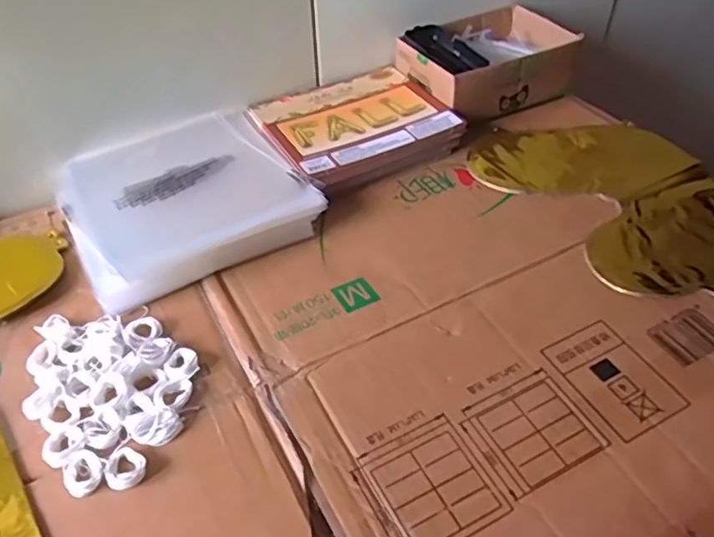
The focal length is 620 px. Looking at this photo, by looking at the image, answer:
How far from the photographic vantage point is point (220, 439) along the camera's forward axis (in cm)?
45.1

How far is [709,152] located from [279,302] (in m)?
1.455

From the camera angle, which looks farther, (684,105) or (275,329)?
(684,105)

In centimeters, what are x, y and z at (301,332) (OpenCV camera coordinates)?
(-4.7, 5.3, 52.0)

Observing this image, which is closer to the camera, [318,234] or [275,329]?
[275,329]

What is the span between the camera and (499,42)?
2.675 feet

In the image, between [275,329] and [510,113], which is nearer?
[275,329]

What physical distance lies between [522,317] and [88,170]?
18.11 inches

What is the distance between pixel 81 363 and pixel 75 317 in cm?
6.6

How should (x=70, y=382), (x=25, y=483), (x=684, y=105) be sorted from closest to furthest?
(x=25, y=483) → (x=70, y=382) → (x=684, y=105)

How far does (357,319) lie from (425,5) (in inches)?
33.73

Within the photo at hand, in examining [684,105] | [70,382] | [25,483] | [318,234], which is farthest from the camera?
[684,105]

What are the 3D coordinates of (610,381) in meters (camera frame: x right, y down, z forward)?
(0.194, 0.087, 0.489)

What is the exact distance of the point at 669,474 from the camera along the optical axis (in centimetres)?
43.9

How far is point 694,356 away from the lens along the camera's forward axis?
1.667 ft

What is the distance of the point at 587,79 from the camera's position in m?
1.470

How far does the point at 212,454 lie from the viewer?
1.452 feet

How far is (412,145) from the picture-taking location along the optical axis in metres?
0.667

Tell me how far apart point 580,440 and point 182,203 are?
0.414 metres

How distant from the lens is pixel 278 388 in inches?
18.92

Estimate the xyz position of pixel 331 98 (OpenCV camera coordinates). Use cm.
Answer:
(-3.1, -20.6, 74.7)

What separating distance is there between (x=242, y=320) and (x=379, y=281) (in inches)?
5.00

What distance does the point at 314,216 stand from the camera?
1.938 ft
